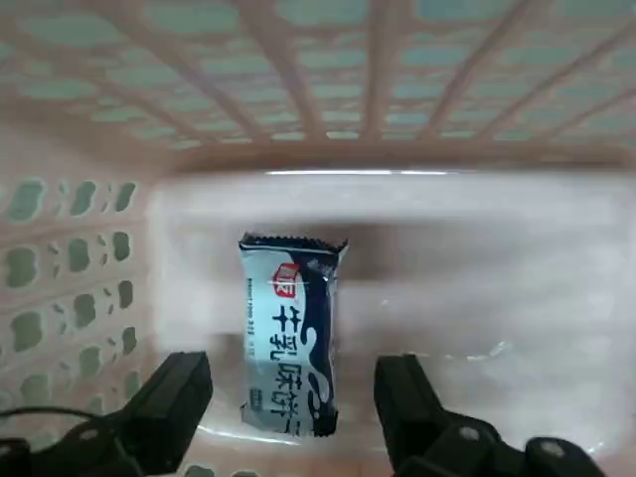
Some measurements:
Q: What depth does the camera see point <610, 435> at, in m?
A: approx. 0.181 m
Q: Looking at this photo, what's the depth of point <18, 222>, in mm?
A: approx. 121 mm
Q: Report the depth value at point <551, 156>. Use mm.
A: approx. 164 mm
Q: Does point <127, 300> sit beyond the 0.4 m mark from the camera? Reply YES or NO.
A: NO
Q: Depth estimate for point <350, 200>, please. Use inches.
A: approx. 7.0 in
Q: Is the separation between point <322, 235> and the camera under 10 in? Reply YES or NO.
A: YES
